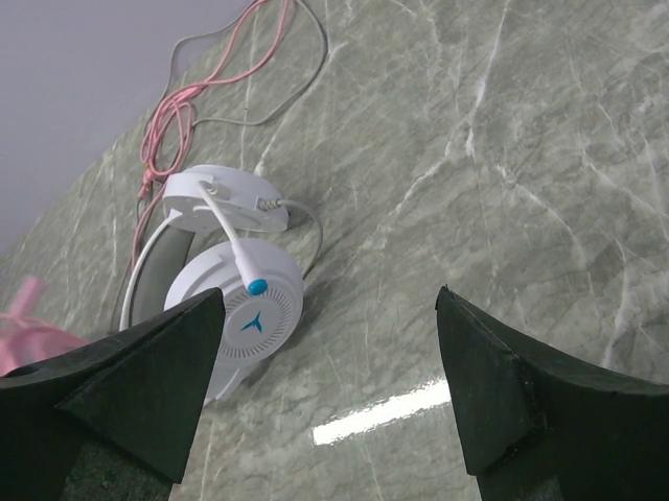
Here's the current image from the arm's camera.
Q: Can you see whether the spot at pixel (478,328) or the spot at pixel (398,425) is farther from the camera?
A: The spot at pixel (398,425)
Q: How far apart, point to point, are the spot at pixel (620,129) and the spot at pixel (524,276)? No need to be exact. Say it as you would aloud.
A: Ten centimetres
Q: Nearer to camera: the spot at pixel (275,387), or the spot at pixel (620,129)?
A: The spot at pixel (620,129)
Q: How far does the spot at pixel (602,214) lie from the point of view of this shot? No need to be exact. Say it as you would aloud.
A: Twenty-two centimetres
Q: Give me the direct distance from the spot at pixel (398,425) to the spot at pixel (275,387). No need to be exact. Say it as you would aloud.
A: Eleven centimetres
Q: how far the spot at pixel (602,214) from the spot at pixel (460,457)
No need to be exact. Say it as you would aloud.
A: Sixteen centimetres
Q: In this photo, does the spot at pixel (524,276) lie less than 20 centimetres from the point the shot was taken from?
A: No
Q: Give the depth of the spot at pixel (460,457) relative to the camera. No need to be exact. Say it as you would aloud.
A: Twenty-three centimetres
